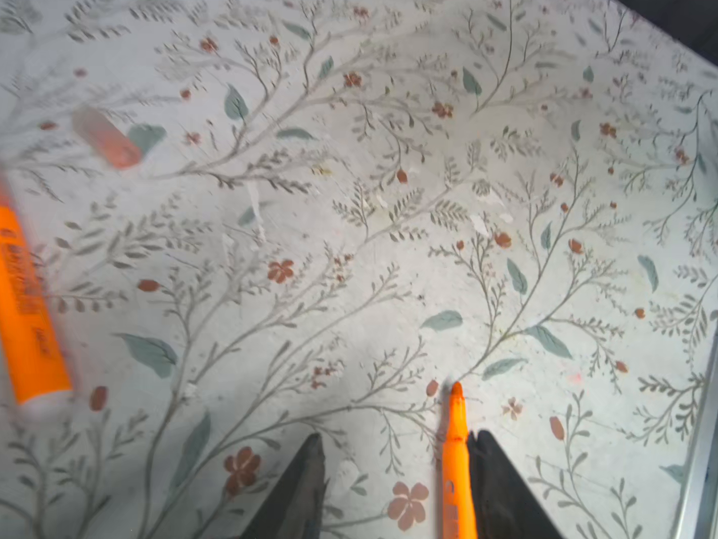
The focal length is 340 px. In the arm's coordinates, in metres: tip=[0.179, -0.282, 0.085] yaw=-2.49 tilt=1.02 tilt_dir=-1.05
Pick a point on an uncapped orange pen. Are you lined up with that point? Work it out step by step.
Uncapped orange pen: pixel (457, 478)
Going straight down, the gripper lands at: (362, 462)
Gap right in the picture ≈ 0.041 m
Gap up in the picture ≈ -0.005 m
Picture right, in the arm's axes = (cos(yaw), sin(yaw)) = (cos(-2.49), sin(-2.49)) = (-0.795, -0.606)
Picture up, in the arm's axes = (-sin(yaw), cos(yaw)) = (0.606, -0.795)
Move = gap right × picture right + gap up × picture up = 0.041 × (-0.795, -0.606) + (-0.005) × (0.606, -0.795) = (-0.036, -0.021) m
Goal = tip + move = (0.179, -0.282) + (-0.036, -0.021) = (0.143, -0.303) m
Length of the move = √((-0.036)² + (-0.021)²) = 0.042 m
Lined up (within 0.02 m)? 0.042 ≥ 0.02, so no
